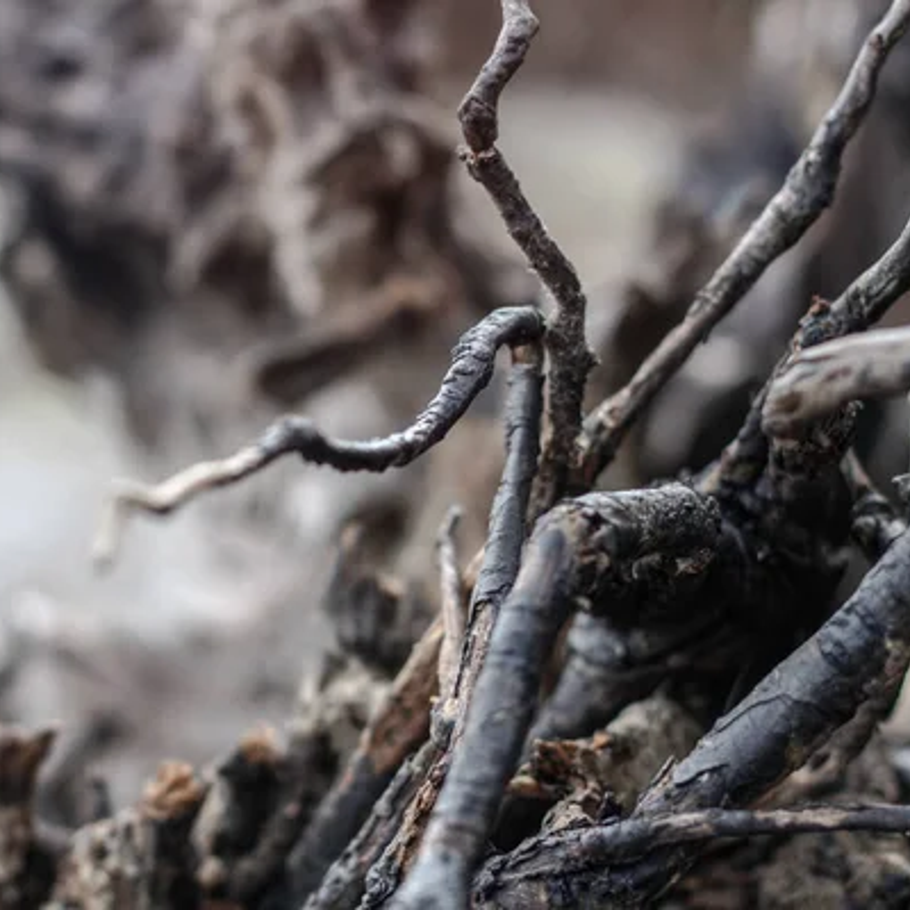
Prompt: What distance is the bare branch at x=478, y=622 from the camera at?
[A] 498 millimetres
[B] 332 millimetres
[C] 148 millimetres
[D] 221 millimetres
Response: A

